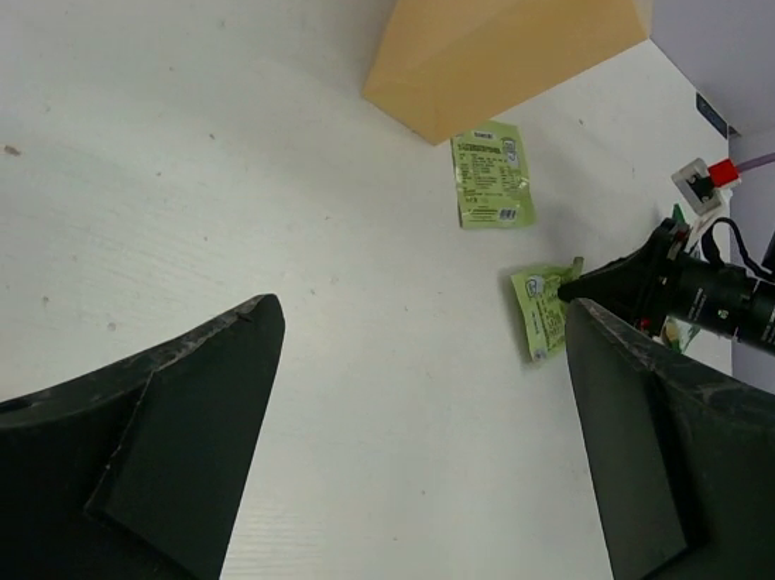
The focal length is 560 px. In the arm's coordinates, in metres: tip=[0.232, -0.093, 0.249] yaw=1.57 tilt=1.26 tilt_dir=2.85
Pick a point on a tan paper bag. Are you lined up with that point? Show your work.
Tan paper bag: at (508, 23)
Where the gripper would land if lowered vertically: (161, 353)
Gap right in the picture ≈ 0.132 m
Gap up in the picture ≈ 0.201 m
Picture right, in the arm's axes = (cos(yaw), sin(yaw)) = (cos(1.57), sin(1.57)) = (0.001, 1.000)
Picture up, in the arm's axes = (-sin(yaw), cos(yaw)) = (-1.000, 0.001)
Move = gap right * picture right + gap up * picture up = 0.132 * (0.001, 1.000) + 0.201 * (-1.000, 0.001) = (-0.201, 0.132) m
Goal = tip + move = (0.232, -0.093) + (-0.201, 0.132) = (0.031, 0.039) m
Length of the move = sqrt((-0.201)^2 + 0.132^2) = 0.240 m
Lined up (within 0.02 m)? 0.240 >= 0.02, so no
